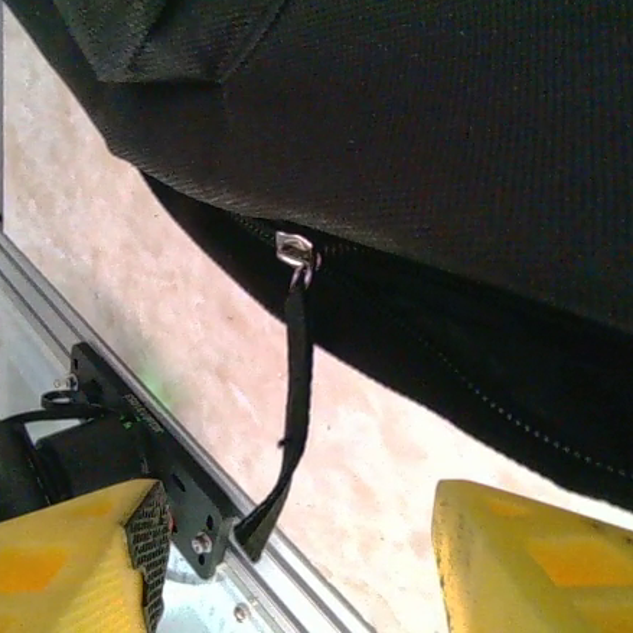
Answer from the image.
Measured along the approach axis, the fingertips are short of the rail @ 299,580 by 5.5 inches.
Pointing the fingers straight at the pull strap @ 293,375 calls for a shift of 0.0 inches to the left and 0.5 inches up.
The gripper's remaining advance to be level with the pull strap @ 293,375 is 0.8 inches.
